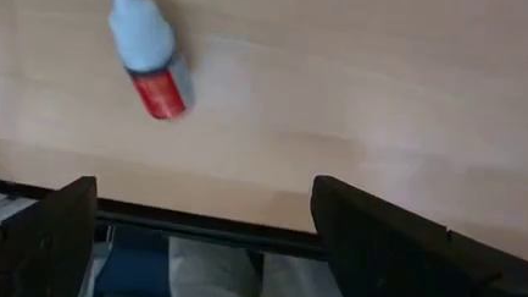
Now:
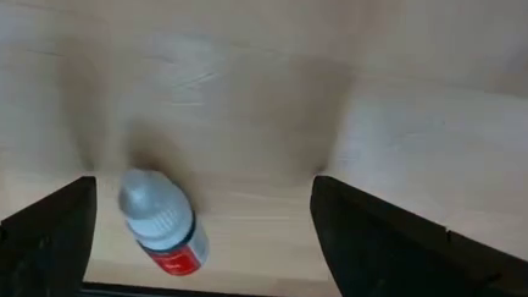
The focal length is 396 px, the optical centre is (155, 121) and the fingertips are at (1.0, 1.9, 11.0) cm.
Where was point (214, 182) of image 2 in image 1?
[204, 20]
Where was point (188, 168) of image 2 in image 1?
out of view
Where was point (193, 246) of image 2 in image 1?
[176, 77]
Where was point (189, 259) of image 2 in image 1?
[173, 93]
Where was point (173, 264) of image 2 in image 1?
[156, 97]
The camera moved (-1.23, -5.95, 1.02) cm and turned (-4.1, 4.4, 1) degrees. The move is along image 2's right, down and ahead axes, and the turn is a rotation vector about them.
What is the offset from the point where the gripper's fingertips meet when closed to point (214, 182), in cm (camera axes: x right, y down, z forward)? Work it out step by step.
Match in image 1: (204, 20)
Lens distortion: small
With the camera's turn undone = (204, 20) rotated by (4.1, -4.4, -1) degrees = (172, -11)
Disparity in y = -11 − 182 = -193 px
Pixels from centre = -11 − 121 = -132 px
Depth = (focal length × move down − pixels from centre × move ahead) / disparity = (396 × (-5.95) − (-132) × 1.02) / (-193) = (-2356.2 − (-134.64)) / (-193) = -2221.56 / (-193) = 11.5 cm
Right of the camera = (x − centre x) × depth / focal length = (214 − 155) × 11.5 / 396 = 1.7 cm
Down from the camera = (y − centre y) × depth / focal length = (182 − 121) × 11.5 / 396 = 1.8 cm
Offset = (right, down, depth) − fingertips = (1.7, 1.8, 11.5) − (1.0, 1.9, 11.0) = (0.7, -0.1, 0.5) cm
Would closing now pinch that exact spot? maybe
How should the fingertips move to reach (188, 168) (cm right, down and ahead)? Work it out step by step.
Match in image 1: out of view, so can't triangulate
Depth ≈ 10.7 cm
Right of the camera = (x − centre x) × depth / focal length = (188 − 155) × 10.7 / 396 = 0.9 cm
Down from the camera = (y − centre y) × depth / focal length = (168 − 121) × 10.7 / 396 = 1.3 cm
Offset = (right, down, depth) − fingertips = (0.9, 1.3, 10.7) − (1.0, 1.9, 11.0) = (-0.1, -0.6, -0.3) cm
Would closing now pinch that exact spot? yes
